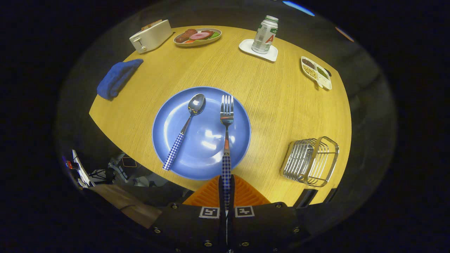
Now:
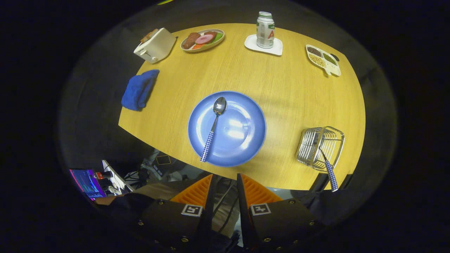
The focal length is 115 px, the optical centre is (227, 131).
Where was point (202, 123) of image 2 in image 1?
[171, 121]
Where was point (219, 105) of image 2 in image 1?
[196, 103]
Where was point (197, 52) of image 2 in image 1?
[187, 47]
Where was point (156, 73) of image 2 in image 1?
[139, 62]
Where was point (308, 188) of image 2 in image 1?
[291, 204]
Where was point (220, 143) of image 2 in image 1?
[191, 149]
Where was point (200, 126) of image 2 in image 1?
[168, 125]
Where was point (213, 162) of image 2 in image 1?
[178, 172]
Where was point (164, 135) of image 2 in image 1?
[128, 132]
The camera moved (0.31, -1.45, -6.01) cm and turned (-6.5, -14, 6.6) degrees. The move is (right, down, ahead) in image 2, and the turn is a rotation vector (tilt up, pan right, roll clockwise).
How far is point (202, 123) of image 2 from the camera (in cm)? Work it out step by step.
Same point in image 1: (171, 121)
Lens distortion: too large to triangulate
Depth by eye ~ 31.3 cm
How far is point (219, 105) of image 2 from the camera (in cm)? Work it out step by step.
Same point in image 1: (196, 103)
Lens distortion: too large to triangulate
Depth by eye ~ 29.9 cm
